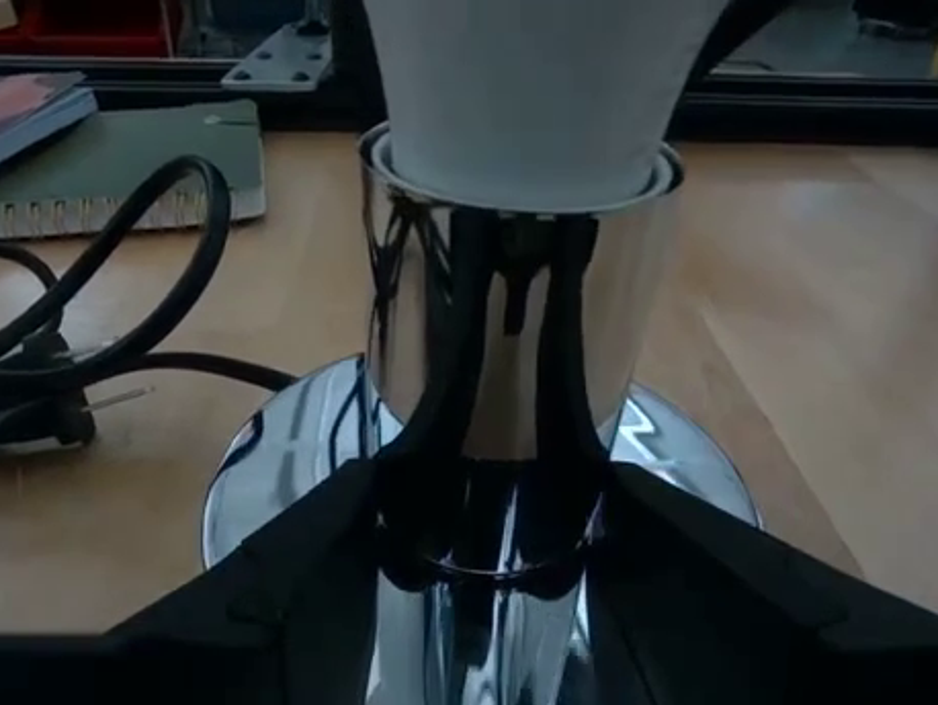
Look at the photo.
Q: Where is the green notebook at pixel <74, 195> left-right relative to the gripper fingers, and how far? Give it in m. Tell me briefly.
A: From here, 0.170 metres to the left.
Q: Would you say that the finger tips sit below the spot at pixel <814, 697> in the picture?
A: No.
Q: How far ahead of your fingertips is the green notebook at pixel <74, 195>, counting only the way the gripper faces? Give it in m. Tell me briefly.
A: 0.209 metres more.
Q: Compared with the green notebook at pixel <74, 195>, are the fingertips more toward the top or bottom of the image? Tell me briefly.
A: The fingertips are nearer the bottom of the image than the green notebook at pixel <74, 195>.
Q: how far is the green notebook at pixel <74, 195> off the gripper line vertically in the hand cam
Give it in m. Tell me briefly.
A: Offset is 0.028 metres up.
